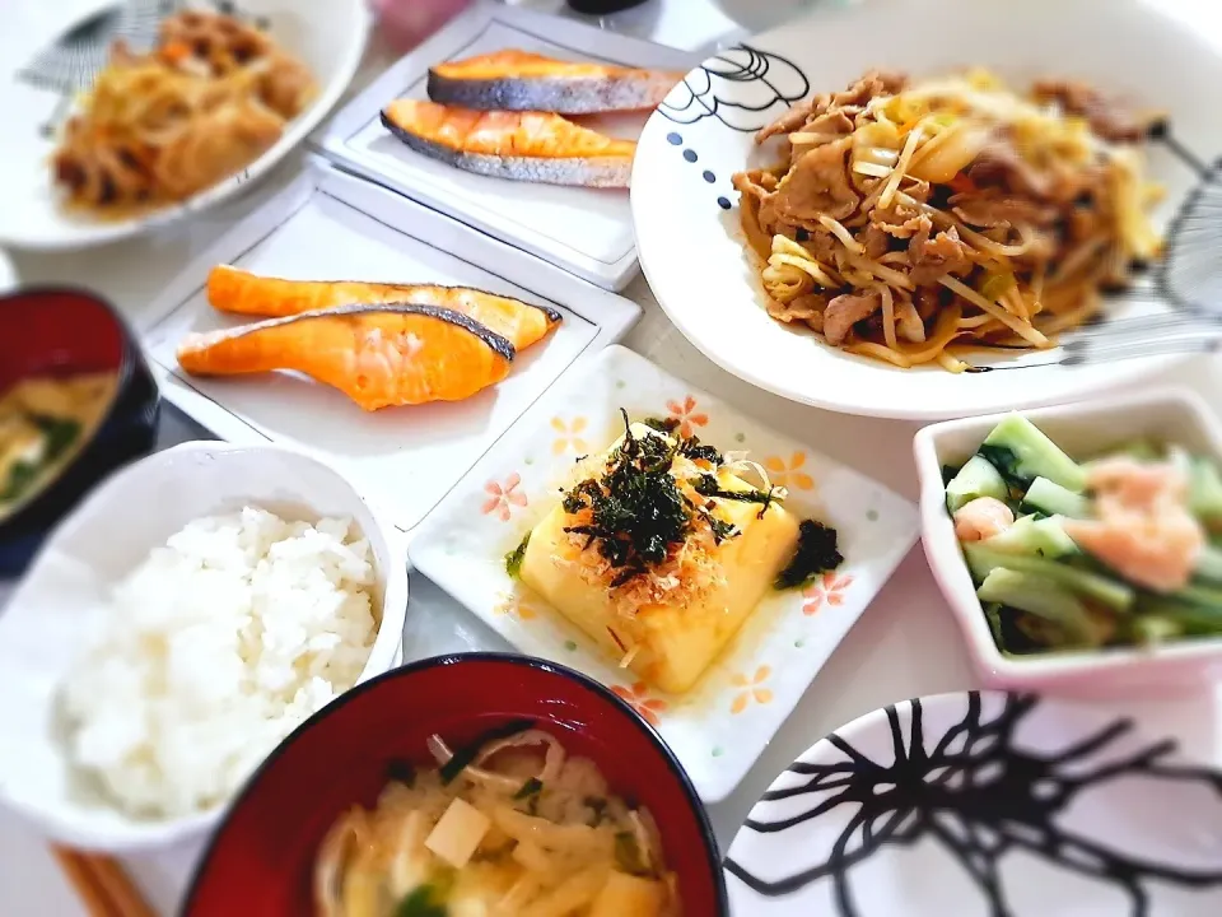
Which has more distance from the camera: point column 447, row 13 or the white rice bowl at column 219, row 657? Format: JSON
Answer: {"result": "point column 447, row 13"}
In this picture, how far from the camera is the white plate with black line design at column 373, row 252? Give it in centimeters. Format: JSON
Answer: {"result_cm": 53.6}
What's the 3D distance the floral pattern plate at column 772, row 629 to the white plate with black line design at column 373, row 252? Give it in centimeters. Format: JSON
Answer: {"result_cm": 22.1}
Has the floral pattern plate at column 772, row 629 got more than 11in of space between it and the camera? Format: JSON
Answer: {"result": true}
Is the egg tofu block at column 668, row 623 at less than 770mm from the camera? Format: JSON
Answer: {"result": true}
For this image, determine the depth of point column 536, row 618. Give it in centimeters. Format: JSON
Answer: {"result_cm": 46.4}
